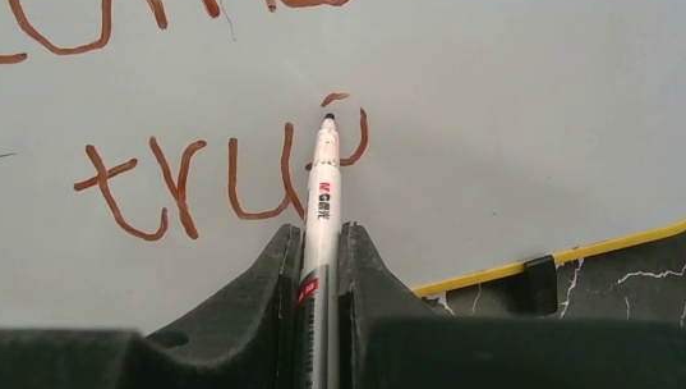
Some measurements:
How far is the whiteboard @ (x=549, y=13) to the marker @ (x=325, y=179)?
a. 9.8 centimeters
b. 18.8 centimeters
a
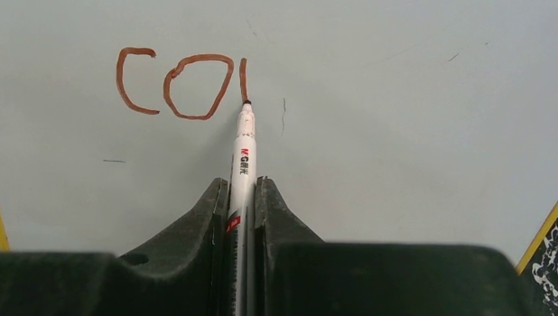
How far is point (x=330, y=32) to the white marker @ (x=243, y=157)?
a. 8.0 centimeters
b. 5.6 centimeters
a
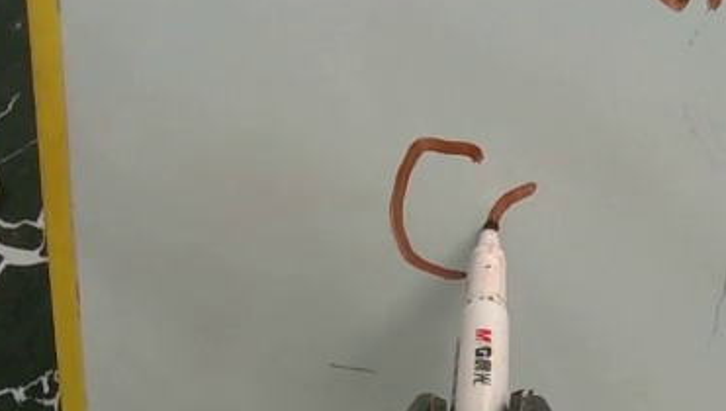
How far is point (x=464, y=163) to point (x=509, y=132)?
1.3 centimeters
